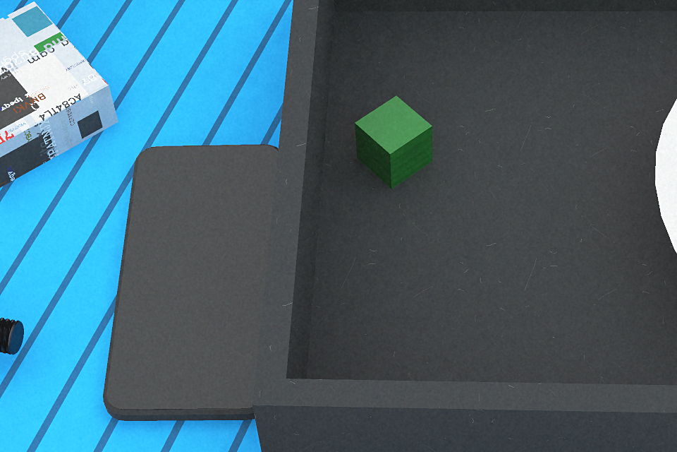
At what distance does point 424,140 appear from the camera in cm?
72.3

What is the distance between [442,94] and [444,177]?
5.5 centimetres

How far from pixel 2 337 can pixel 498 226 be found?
0.24m

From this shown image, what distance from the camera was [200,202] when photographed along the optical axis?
72.6 centimetres

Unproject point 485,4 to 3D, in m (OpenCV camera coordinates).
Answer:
(0.079, -0.118, 0.798)

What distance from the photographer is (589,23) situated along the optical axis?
0.79 m

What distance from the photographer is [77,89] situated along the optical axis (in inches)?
29.39

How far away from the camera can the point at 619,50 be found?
0.78 metres

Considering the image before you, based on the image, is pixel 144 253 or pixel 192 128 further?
pixel 192 128

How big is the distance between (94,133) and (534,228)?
230mm

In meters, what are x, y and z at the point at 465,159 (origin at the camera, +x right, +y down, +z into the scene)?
(0.063, -0.033, 0.740)

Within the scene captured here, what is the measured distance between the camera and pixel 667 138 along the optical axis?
0.69 metres

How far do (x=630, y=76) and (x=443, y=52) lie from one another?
97 mm

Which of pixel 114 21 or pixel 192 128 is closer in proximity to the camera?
pixel 192 128

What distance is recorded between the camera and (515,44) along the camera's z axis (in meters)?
0.79

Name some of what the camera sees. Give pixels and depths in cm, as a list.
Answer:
- phone (192, 284): 69.6 cm

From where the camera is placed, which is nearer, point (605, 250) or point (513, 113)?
point (605, 250)

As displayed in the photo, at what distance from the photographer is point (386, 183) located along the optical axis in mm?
732
